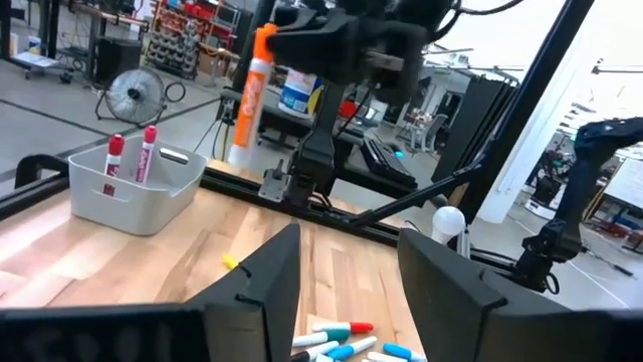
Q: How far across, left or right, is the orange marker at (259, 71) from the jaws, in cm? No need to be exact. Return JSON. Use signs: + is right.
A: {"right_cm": -6}
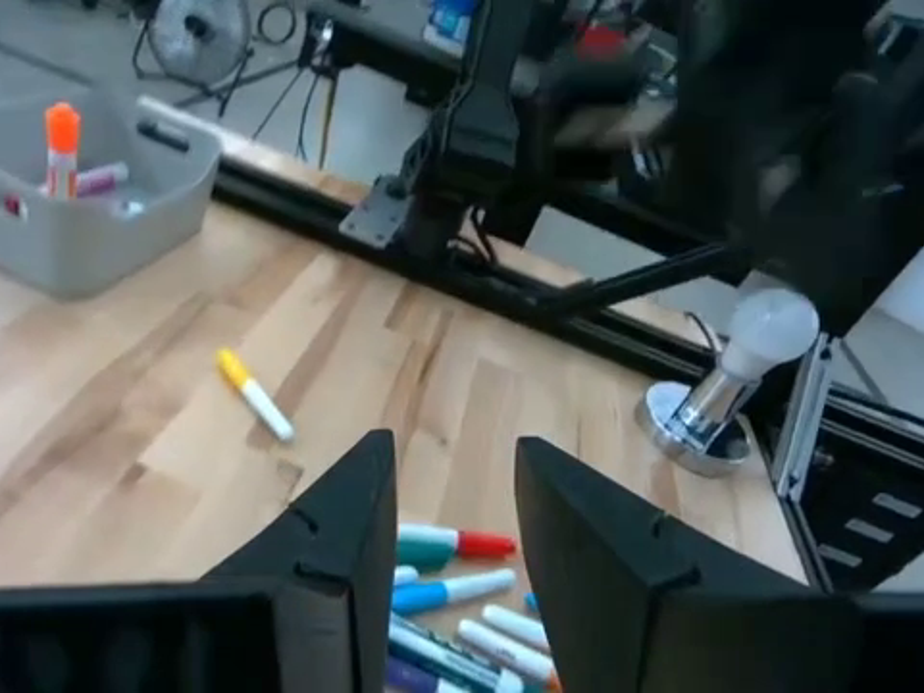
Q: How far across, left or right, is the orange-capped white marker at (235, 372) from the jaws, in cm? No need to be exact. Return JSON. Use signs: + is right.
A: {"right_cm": -13}
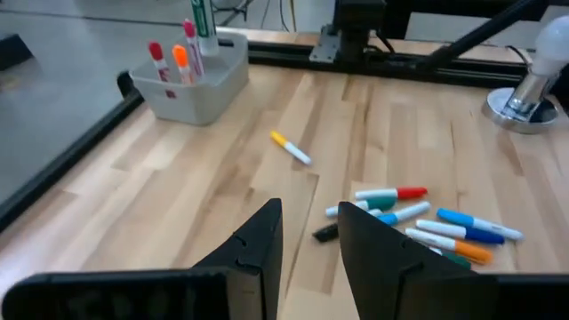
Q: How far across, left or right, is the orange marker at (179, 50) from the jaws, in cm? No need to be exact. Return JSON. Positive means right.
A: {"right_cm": -17}
